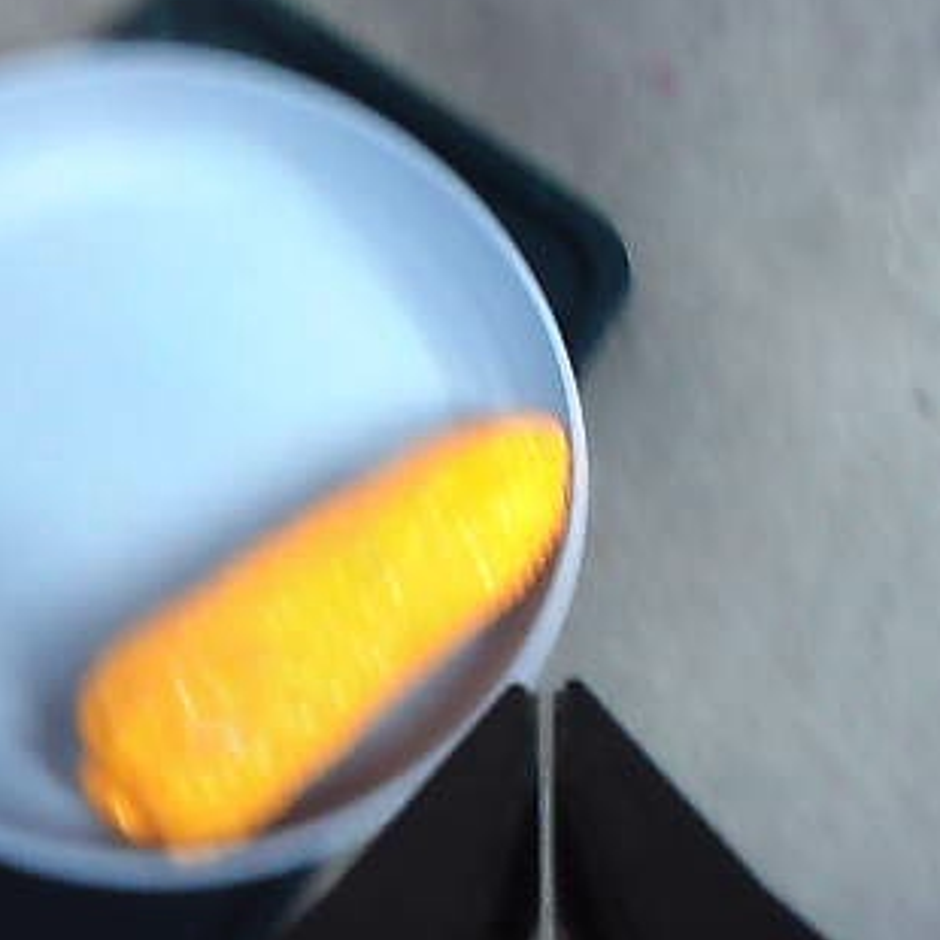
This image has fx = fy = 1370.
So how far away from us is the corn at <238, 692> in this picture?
28 cm

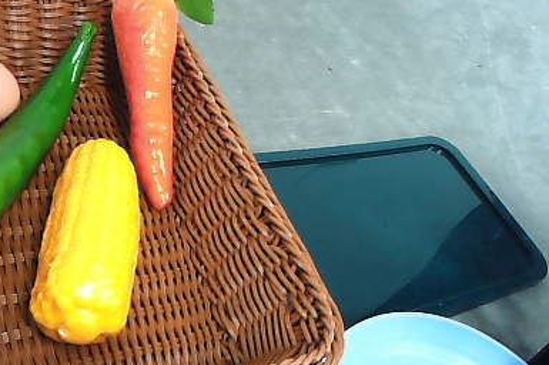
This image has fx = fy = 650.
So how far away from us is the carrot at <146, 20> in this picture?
40 cm

